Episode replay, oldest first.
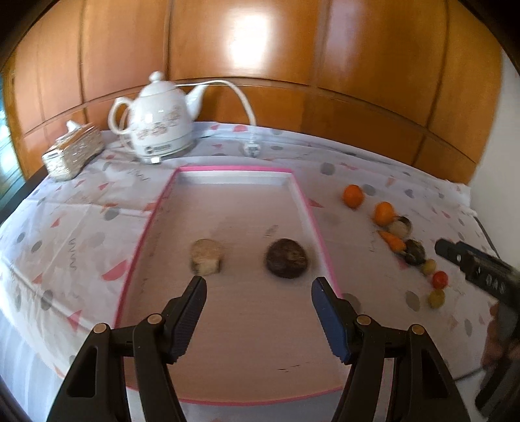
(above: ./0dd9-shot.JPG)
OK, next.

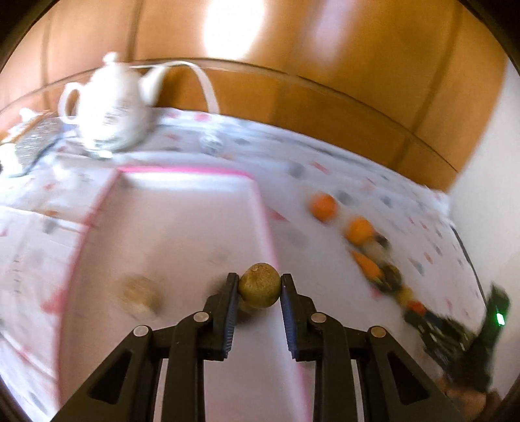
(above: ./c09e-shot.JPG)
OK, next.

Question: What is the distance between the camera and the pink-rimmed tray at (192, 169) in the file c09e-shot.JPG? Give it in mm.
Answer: Approximately 238 mm.

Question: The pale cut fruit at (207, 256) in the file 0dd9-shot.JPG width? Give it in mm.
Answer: Roughly 31 mm.

